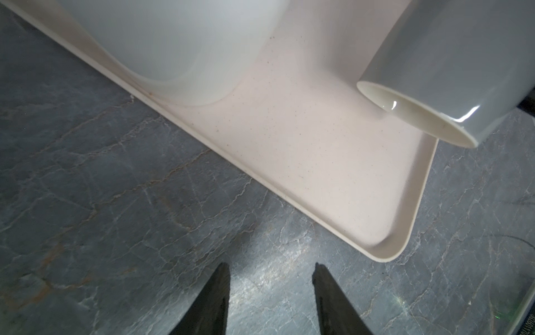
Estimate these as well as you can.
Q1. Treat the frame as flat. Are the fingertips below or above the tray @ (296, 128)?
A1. In the frame, the fingertips are below the tray @ (296, 128).

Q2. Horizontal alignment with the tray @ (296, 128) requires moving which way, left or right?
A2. Going by the photo, right.

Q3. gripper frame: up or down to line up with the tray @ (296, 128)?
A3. Move the gripper up.

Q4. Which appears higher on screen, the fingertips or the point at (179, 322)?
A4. In the photo, the fingertips appear higher than the point at (179, 322).

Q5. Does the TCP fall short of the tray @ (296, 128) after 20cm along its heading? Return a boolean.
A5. False

